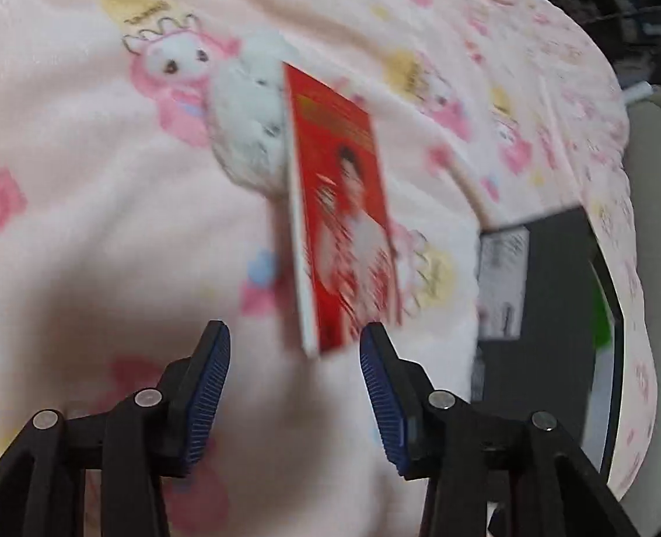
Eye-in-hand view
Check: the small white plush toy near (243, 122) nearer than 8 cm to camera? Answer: no
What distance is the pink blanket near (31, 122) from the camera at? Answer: About 9.2 cm.
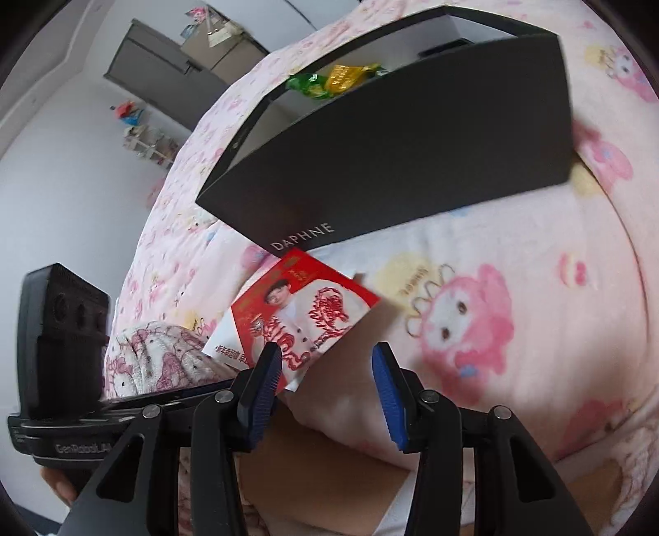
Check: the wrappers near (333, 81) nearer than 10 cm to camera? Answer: no
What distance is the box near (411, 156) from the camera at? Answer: About 11.8 cm.
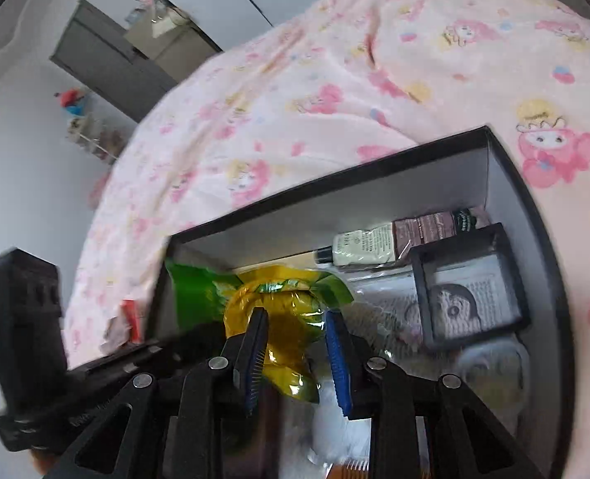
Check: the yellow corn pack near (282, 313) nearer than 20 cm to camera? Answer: yes
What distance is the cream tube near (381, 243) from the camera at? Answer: About 18.5 cm.
